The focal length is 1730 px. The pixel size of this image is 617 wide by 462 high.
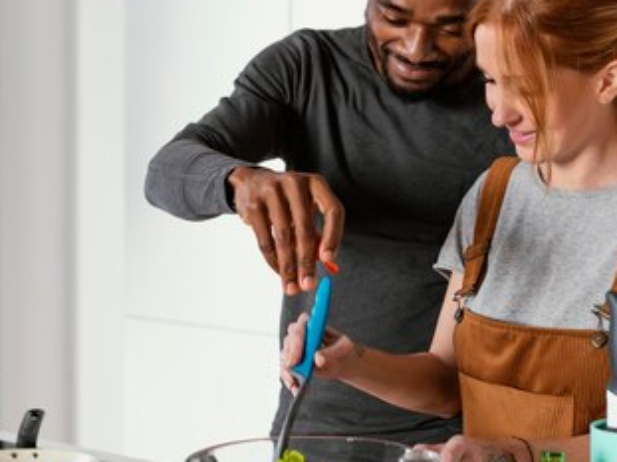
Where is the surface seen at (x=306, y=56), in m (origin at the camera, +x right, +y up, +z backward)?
(0.00, 0.27, -2.63)

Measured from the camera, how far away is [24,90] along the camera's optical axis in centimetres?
504

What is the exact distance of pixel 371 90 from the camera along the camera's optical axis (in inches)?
102

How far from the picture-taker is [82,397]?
5209mm

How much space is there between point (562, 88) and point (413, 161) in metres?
0.49

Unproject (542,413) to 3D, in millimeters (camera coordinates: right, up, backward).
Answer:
(288, -225, -2121)

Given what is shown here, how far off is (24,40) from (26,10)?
87mm

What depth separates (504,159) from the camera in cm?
235

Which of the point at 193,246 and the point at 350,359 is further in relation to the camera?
the point at 193,246

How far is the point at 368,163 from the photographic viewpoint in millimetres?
2573

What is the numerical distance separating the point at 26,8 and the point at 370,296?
8.90ft

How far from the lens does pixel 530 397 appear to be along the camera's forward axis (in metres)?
2.13

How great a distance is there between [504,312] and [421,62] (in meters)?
0.42

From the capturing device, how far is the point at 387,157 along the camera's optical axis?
101 inches

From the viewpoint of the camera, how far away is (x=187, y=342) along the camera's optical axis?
4587 millimetres

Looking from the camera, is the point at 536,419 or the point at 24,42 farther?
the point at 24,42

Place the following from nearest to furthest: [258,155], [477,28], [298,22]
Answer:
[477,28] < [258,155] < [298,22]

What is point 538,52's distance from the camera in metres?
2.06

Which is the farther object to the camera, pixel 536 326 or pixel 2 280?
pixel 2 280

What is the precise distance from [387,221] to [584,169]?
47cm

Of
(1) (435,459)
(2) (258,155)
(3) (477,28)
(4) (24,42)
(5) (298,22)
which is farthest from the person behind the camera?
(4) (24,42)

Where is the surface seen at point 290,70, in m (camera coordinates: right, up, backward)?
(-0.03, 0.24, -2.62)

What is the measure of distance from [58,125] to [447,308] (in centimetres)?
297
